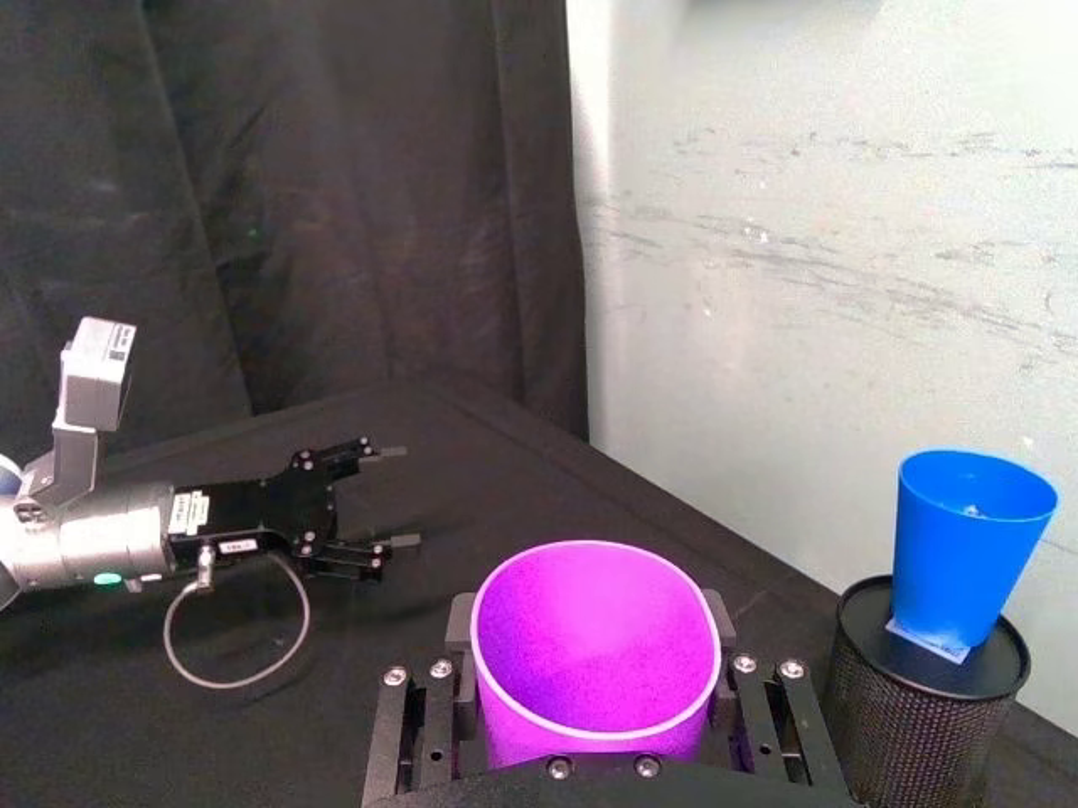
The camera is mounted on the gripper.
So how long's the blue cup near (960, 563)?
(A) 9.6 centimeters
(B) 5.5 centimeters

A

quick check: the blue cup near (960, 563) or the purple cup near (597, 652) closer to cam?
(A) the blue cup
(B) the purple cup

B

